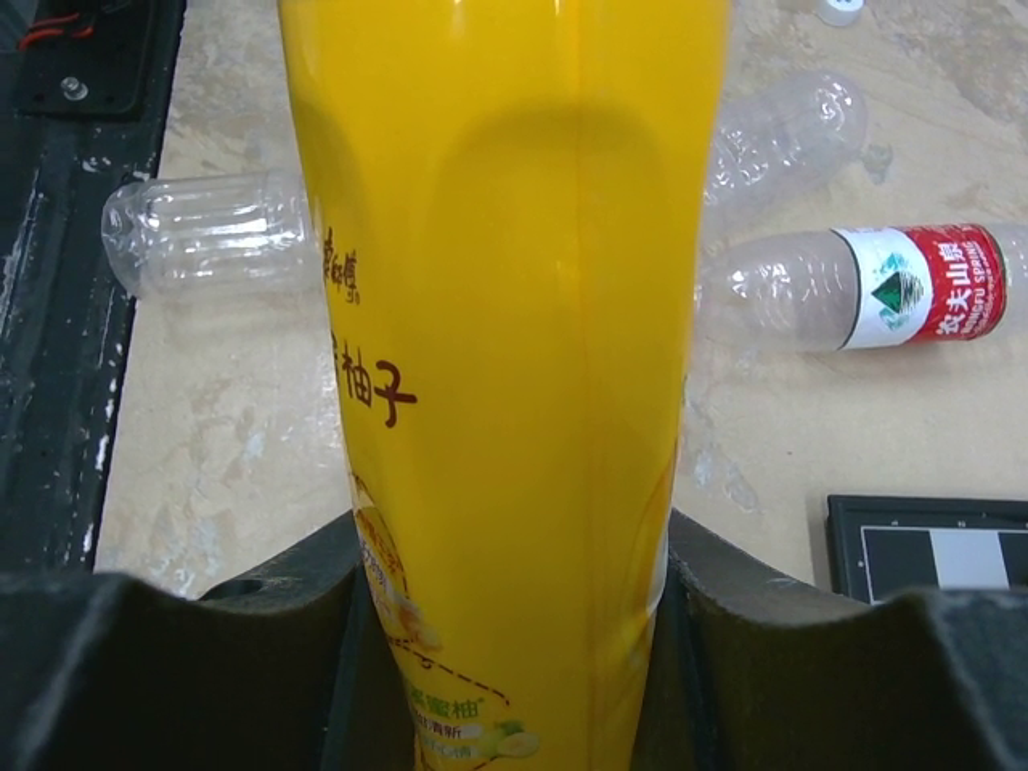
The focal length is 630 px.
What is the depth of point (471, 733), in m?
0.08
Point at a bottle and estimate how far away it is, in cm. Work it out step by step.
Pixel: (832, 289)
Endpoints: (860, 230), (865, 348)
Apparent size = sqrt((865 - 860)^2 + (348 - 230)^2) = 118 px
Physical size: about 6.1 cm
Distance from the camera = focal length * physical size / apparent size = 630 * 6.1 / 118 = 32.6 cm
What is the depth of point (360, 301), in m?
0.06
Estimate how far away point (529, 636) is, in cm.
7.2
